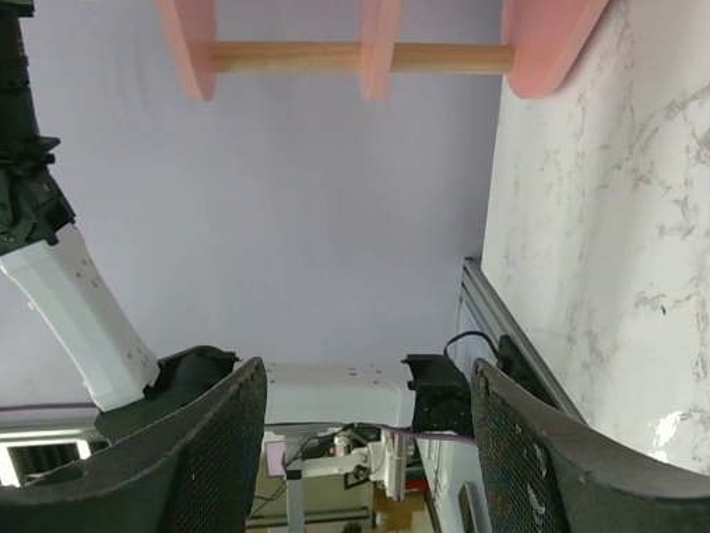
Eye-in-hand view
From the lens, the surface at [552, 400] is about 22.2in away.
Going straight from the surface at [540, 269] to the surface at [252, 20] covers 18.7in.
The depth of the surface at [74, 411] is 36.9in.
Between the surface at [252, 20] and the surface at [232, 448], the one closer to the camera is the surface at [232, 448].
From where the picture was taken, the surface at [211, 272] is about 33.7in away.
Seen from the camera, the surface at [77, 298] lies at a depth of 19.5in.
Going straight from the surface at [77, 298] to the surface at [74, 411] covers 21.5in.
